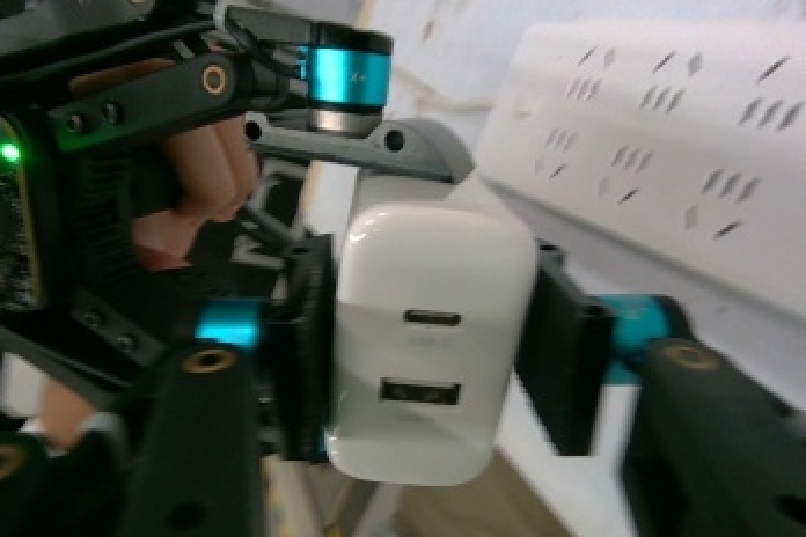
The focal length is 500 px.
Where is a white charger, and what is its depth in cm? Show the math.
Location: (436, 260)
Edge pixels: (337, 335), (514, 353)
Size in pixels = √((514 - 337)² + (353 - 335)²) = 178 px
Real size ≈ 3.2 cm
Depth = focal length · real size / size in pixels = 500 · 3.2 / 178 = 9.0 cm
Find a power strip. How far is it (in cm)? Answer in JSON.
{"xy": [672, 133], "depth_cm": 19.2}
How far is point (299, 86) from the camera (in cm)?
10.8
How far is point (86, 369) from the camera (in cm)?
13.1
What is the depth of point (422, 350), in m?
0.090
